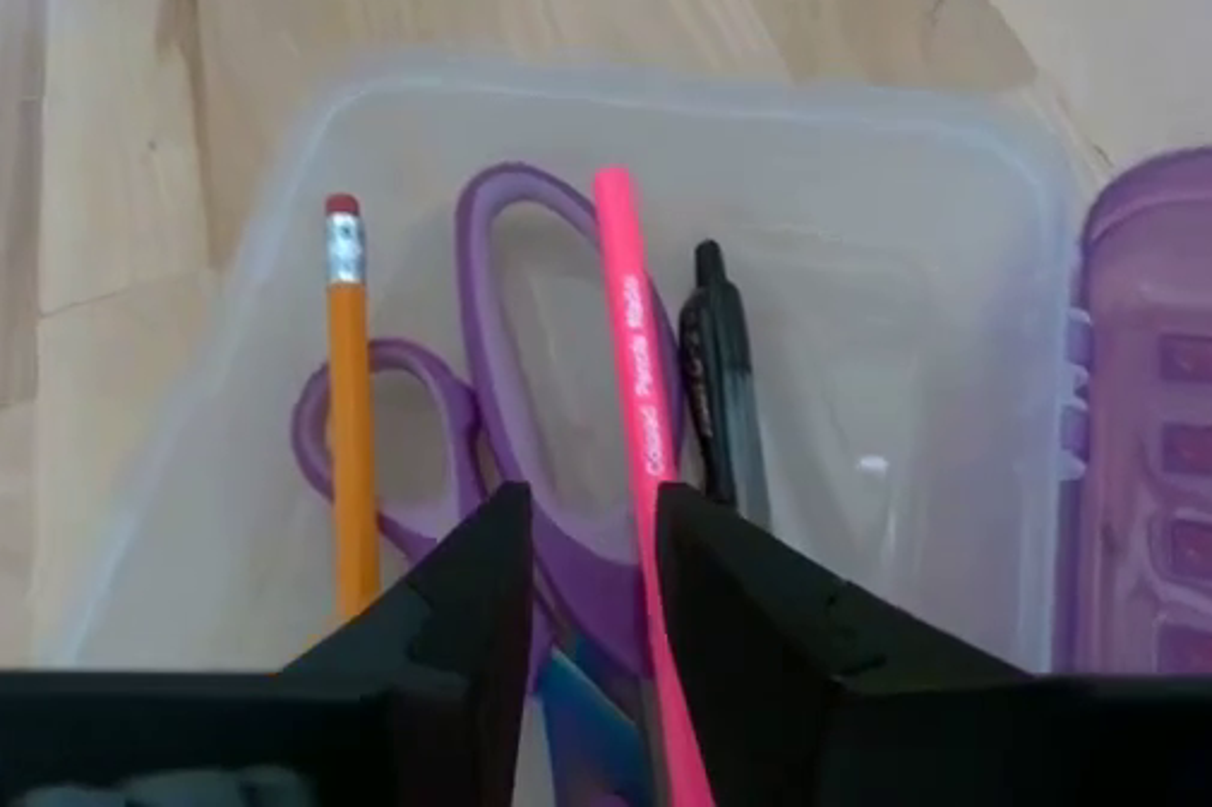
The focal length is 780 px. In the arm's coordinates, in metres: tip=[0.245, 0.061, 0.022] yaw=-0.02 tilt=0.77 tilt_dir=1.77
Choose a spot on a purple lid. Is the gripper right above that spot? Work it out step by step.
Purple lid: at (1172, 604)
Going straight down, the gripper lands at: (605, 532)
Gap right in the picture ≈ 0.081 m
Gap up in the picture ≈ -0.011 m
Picture right, in the arm's axes = (cos(yaw), sin(yaw)) = (cos(-0.02), sin(-0.02)) = (1.000, -0.020)
Picture up, in the arm's axes = (-sin(yaw), cos(yaw)) = (0.020, 1.000)
Move = gap right × picture right + gap up × picture up = 0.081 × (1.000, -0.020) + (-0.011) × (0.020, 1.000) = (0.081, -0.013) m
New position = tip + move = (0.245, 0.061) + (0.081, -0.013) = (0.326, 0.048) m
Length of the move = √(0.081² + (-0.013)²) = 0.082 m
Lined up (within 0.02 m)? 0.082 ≥ 0.02, so no
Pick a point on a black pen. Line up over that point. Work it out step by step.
Black pen: at (714, 323)
Going straight down, the gripper lands at: (605, 532)
Gap right in the picture ≈ 0.020 m
Gap up in the picture ≈ 0.040 m
Picture right, in the arm's axes = (cos(yaw), sin(yaw)) = (cos(-0.02), sin(-0.02)) = (1.000, -0.020)
Picture up, in the arm's axes = (-sin(yaw), cos(yaw)) = (0.020, 1.000)
Move = gap right × picture right + gap up × picture up = 0.020 × (1.000, -0.020) + 0.040 × (0.020, 1.000) = (0.021, 0.040) m
New position = tip + move = (0.245, 0.061) + (0.021, 0.040) = (0.266, 0.101) m
Length of the move = √(0.021² + 0.040²) = 0.045 m
Lined up already (within 0.02 m)? 0.045 ≥ 0.02, so no
